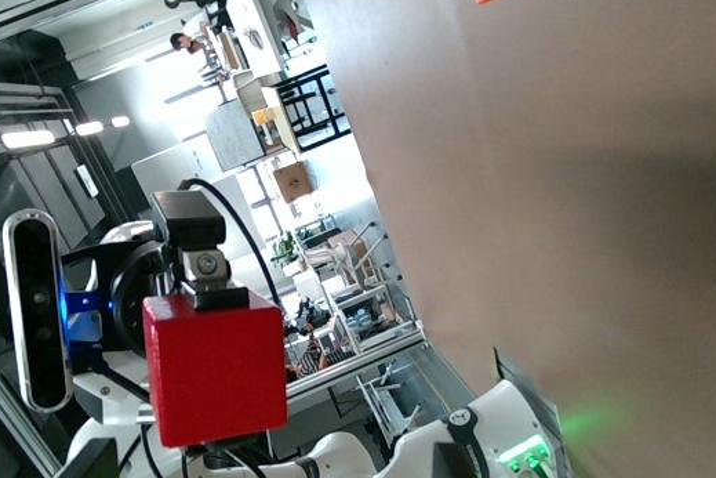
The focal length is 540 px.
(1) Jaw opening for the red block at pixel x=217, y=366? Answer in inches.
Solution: 2.4 in
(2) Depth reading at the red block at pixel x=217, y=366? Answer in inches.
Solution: 9.7 in
